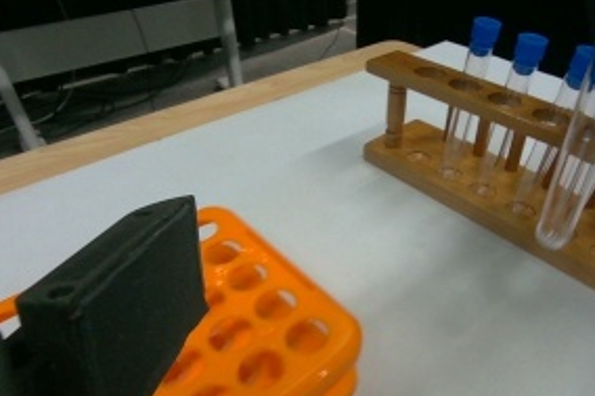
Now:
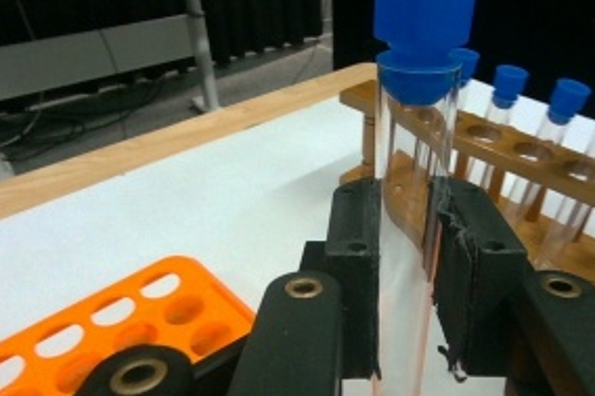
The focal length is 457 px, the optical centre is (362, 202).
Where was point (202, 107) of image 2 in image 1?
[226, 87]
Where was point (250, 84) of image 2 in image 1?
[274, 66]
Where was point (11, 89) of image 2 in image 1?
[46, 67]
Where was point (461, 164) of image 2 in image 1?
[483, 129]
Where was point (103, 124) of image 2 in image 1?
[132, 103]
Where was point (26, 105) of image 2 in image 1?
[59, 84]
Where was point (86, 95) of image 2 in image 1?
[116, 75]
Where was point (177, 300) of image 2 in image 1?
[215, 244]
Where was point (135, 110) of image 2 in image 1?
[162, 89]
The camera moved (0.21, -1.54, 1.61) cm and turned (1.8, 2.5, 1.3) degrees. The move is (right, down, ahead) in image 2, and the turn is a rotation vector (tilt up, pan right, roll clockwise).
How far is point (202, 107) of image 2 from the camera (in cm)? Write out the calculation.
Match in image 1: (226, 87)
Lens distortion: small
With the camera's turn undone = (226, 87) rotated by (-1.8, -2.5, -1.3) degrees = (203, 104)
Shift in y = 104 - 107 = -3 px, too small to triangulate
Estimated depth ≈ 187.5 cm
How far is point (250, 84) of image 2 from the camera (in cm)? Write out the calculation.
Match in image 1: (274, 66)
Lens distortion: small
With the camera's turn undone = (274, 66) rotated by (-1.8, -2.5, -1.3) degrees = (251, 83)
Shift in x = 251 - 250 = 1 px, too small to triangulate
Estimated depth ≈ 216.6 cm
